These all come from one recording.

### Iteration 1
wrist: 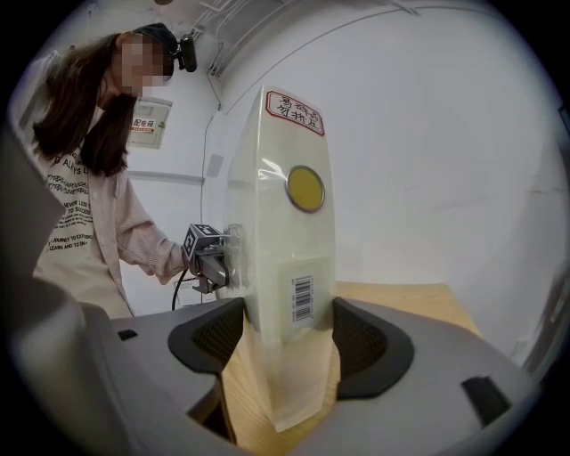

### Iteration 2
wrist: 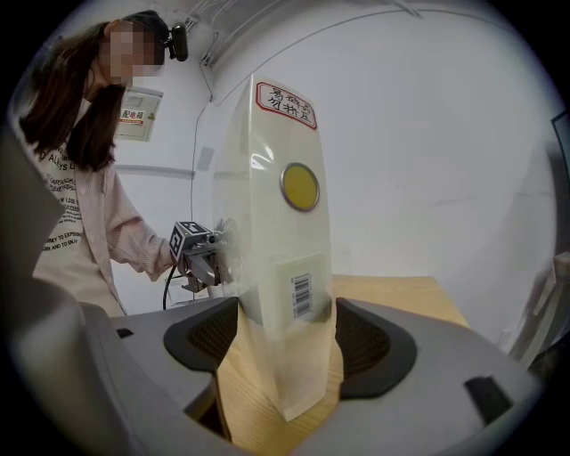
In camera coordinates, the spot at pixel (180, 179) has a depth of 783 mm.
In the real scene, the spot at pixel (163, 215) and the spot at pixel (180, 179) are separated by 283 mm, point to point.
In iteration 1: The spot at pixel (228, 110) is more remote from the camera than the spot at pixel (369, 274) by 446 mm.
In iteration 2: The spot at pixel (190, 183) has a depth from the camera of 847 mm.
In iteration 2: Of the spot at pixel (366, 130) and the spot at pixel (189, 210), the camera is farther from the spot at pixel (189, 210).
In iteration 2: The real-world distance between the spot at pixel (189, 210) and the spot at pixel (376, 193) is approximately 1104 mm.
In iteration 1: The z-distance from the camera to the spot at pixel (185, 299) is 692 mm.
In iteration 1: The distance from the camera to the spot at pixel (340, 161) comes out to 438 mm.
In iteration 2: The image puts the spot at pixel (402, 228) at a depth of 348 mm.
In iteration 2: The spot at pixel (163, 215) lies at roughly 715 mm from the camera.
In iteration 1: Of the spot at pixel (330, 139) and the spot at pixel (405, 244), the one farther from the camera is the spot at pixel (330, 139).
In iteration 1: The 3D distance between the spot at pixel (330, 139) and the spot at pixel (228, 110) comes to 994 mm.
